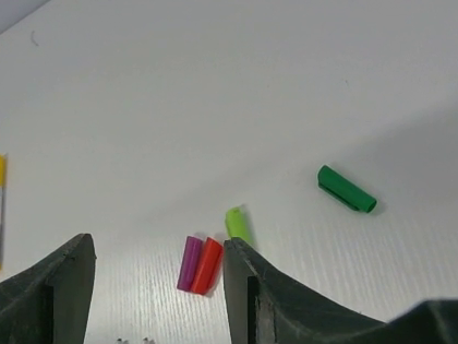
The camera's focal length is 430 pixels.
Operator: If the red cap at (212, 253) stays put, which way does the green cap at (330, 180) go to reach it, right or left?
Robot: left
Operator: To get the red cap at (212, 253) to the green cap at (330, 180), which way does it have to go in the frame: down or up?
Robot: up
